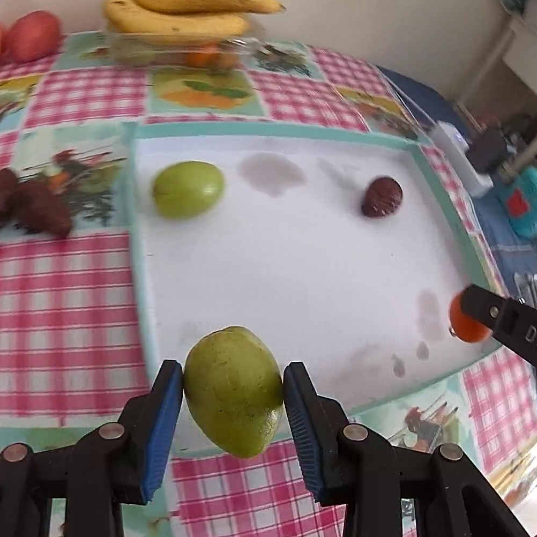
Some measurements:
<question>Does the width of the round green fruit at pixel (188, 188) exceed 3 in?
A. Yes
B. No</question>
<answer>B.</answer>
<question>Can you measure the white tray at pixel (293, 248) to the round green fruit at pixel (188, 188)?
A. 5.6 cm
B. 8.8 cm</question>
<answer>B.</answer>
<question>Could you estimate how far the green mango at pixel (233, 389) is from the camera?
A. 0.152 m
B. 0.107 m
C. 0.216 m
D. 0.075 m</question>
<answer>B.</answer>
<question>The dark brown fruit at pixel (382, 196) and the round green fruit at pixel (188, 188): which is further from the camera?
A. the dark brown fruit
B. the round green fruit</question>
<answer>A.</answer>
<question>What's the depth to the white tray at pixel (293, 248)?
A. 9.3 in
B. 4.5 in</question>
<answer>A.</answer>
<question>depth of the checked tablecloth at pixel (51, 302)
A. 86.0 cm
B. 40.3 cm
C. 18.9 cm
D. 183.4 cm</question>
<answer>C.</answer>
